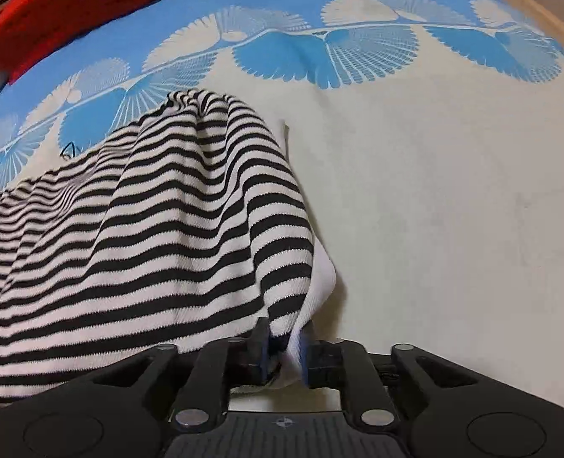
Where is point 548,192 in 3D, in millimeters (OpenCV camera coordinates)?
(248, -40, 214)

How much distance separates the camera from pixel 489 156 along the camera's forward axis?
241 millimetres

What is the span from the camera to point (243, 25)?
1.401 feet

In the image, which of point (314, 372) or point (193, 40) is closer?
point (314, 372)

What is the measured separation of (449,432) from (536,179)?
28.6 centimetres

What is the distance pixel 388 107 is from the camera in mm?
285

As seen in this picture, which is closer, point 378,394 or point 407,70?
point 378,394

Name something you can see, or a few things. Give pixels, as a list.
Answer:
- red knit cloth [73, 7]

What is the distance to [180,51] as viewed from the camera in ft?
1.369

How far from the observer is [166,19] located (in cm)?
52.4

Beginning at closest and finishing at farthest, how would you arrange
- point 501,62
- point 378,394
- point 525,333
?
point 378,394 → point 525,333 → point 501,62

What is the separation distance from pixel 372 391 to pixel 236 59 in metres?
0.410

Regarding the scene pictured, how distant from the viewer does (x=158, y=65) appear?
40.8 centimetres

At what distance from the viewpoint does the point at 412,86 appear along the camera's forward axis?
29.8cm

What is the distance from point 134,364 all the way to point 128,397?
0.065 feet

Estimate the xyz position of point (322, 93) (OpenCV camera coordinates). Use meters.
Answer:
(0.042, -0.143, 0.308)

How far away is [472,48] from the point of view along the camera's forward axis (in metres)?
0.331

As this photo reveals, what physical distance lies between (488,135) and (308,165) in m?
0.186
